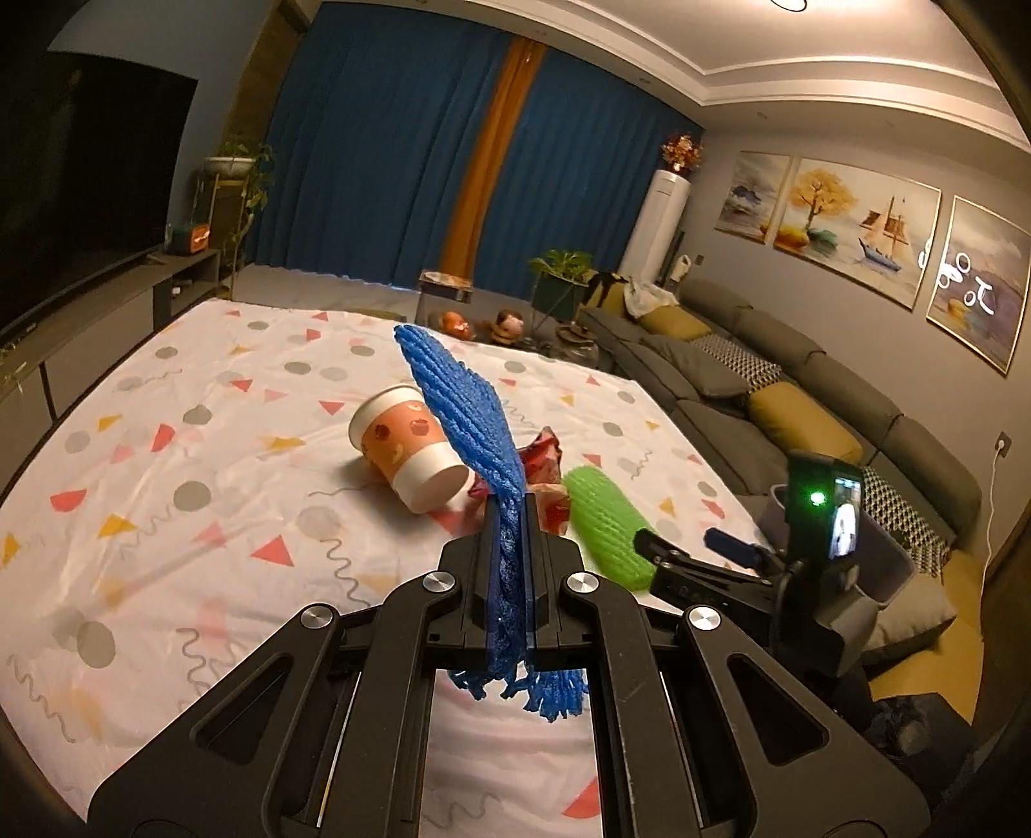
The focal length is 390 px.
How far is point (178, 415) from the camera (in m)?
0.262
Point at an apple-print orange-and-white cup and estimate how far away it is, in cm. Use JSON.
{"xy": [395, 428], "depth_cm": 27.2}
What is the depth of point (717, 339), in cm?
217.6
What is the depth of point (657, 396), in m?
1.767
